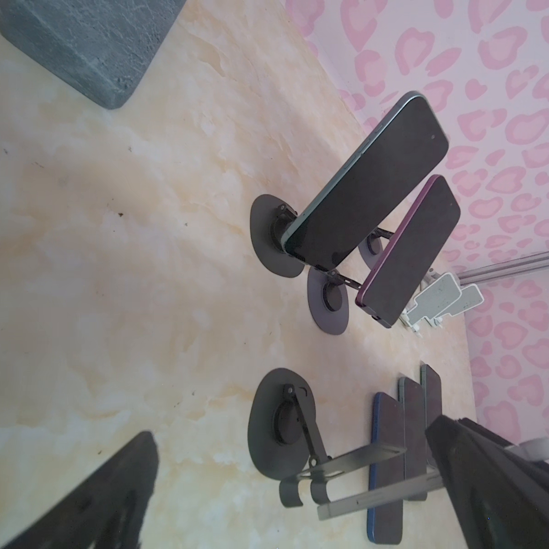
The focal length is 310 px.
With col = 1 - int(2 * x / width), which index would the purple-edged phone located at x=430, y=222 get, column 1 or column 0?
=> Column 0.
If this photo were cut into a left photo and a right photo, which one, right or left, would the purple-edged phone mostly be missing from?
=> Left.
